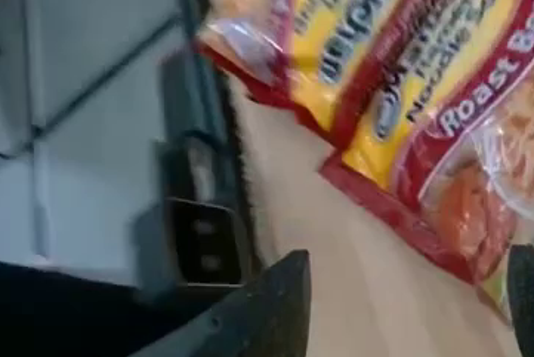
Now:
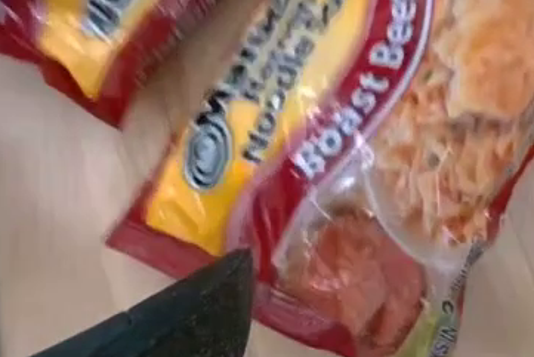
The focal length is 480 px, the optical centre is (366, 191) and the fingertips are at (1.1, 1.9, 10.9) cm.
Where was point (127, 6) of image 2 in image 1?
[348, 59]
